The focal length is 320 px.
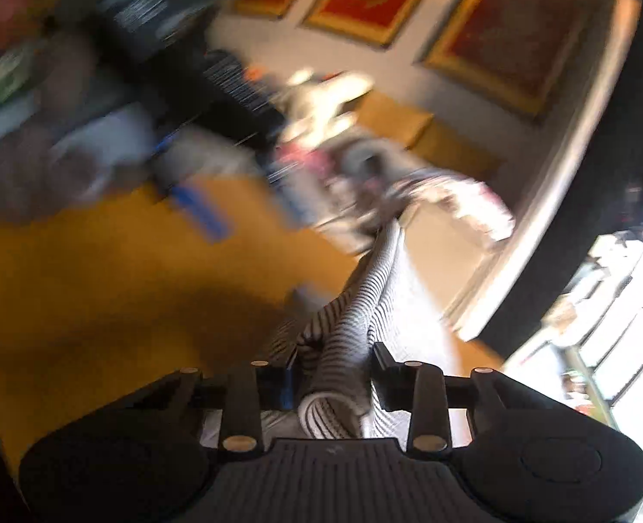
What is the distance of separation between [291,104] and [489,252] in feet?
4.050

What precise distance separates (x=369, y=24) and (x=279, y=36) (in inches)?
25.93

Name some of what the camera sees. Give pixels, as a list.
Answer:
- folded grey-and-white striped knit garment (353, 326)

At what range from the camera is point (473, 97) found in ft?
4.428

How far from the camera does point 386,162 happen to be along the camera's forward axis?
1312 millimetres

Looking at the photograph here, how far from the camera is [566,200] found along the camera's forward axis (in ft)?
3.080

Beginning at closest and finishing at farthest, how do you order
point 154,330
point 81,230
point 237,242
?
point 154,330 → point 81,230 → point 237,242

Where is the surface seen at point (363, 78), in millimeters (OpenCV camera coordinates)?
(206, -950, 1468)

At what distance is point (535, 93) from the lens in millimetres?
1173

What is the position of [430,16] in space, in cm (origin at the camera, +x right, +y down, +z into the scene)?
(60.0, -141.2, 136.3)

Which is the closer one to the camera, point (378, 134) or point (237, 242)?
point (237, 242)

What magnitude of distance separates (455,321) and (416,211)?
498mm

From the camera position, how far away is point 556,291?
1037mm

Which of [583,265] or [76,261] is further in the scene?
[583,265]

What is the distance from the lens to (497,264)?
0.992m

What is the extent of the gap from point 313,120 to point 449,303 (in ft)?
3.488

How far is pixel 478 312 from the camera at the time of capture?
3.446 ft

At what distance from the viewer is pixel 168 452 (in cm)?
4.9
